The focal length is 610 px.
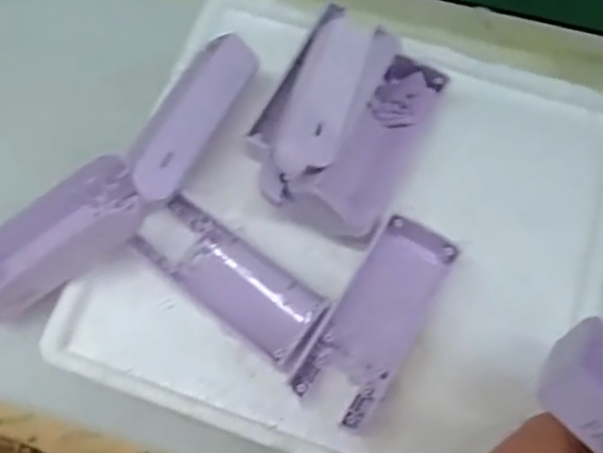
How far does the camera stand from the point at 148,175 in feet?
1.035

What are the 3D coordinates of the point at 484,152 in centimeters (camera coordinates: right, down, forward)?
(10.7, -4.3, 35.6)

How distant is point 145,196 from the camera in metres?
0.314

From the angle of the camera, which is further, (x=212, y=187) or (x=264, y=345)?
(x=212, y=187)

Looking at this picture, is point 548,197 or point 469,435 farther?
point 548,197

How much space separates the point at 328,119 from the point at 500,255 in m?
0.127

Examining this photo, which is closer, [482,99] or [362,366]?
[362,366]

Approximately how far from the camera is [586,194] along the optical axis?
1.130 feet

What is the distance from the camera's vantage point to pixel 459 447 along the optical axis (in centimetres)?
30.4

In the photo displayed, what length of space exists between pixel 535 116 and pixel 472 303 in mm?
120

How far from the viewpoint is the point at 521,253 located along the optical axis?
340 millimetres

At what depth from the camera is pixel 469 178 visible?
352 millimetres

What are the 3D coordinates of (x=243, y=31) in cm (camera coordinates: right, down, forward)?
(-3.7, -12.4, 39.2)

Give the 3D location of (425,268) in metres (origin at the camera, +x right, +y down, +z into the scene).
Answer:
(0.068, 0.023, 0.335)

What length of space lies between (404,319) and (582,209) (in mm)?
120

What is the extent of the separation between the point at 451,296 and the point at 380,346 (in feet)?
0.156

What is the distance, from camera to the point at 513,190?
13.81 inches

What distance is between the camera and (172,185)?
1.050 ft

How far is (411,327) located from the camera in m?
0.322

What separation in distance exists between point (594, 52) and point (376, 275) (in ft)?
0.699

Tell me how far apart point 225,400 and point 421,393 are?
101 millimetres
